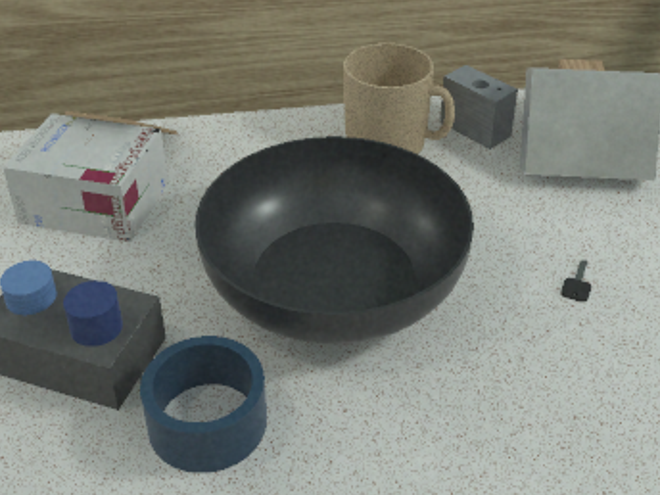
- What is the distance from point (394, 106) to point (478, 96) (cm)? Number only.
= 10.9
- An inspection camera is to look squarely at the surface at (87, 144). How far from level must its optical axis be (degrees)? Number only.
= 90
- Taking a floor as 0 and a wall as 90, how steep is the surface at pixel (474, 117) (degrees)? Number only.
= 90
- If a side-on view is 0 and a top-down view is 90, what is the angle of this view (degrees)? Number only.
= 41
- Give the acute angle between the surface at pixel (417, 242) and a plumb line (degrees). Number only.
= 55
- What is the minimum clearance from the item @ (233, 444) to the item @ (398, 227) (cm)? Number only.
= 2.5
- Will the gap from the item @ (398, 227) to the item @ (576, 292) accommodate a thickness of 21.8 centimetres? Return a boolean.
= False
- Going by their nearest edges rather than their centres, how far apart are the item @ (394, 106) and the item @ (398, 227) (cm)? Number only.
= 6.6
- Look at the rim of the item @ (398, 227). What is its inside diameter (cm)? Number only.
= 23.9
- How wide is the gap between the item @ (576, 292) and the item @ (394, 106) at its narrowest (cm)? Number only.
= 20.6
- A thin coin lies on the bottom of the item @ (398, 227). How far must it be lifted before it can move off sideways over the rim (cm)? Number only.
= 7.2
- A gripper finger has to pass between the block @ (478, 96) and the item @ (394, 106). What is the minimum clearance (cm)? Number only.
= 2.7
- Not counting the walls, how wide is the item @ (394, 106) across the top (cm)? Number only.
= 9.1
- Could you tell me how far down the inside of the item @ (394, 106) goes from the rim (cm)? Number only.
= 9.5
